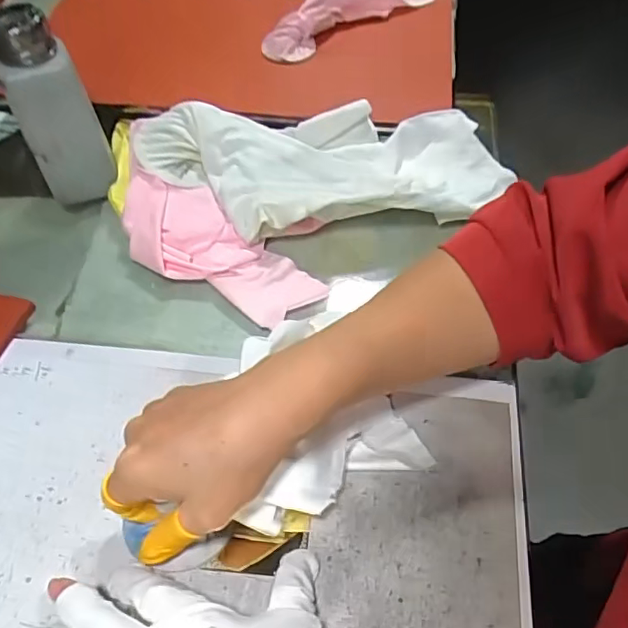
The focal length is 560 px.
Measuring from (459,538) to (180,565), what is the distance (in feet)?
0.499

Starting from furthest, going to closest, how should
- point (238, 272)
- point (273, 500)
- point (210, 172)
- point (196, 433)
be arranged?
point (210, 172), point (238, 272), point (273, 500), point (196, 433)

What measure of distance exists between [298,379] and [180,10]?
58.0 cm

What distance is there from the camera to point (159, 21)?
2.363ft

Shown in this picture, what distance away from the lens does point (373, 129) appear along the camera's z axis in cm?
49.2

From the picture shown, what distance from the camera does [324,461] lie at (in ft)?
0.989

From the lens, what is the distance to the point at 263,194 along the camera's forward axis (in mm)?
439

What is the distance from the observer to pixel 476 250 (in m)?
0.307

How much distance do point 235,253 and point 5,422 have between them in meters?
0.192

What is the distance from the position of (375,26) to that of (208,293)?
350 mm

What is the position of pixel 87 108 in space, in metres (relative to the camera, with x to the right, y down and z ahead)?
(-0.171, -0.151, 0.461)

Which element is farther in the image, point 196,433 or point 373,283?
point 373,283

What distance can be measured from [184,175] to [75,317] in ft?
0.470

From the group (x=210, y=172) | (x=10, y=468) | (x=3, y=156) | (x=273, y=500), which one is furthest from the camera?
(x=3, y=156)

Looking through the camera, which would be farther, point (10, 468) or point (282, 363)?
point (10, 468)

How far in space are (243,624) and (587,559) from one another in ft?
0.976

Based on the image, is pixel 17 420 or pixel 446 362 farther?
pixel 17 420

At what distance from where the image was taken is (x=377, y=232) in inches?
18.13

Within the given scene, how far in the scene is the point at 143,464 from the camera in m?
0.255

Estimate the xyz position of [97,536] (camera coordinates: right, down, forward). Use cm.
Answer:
(-12.0, 12.4, 29.9)

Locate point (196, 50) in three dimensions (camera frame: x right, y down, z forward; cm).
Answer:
(-14.0, -31.3, 74.7)

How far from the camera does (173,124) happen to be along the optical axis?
0.479 meters

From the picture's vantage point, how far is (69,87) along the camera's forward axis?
1.446 feet
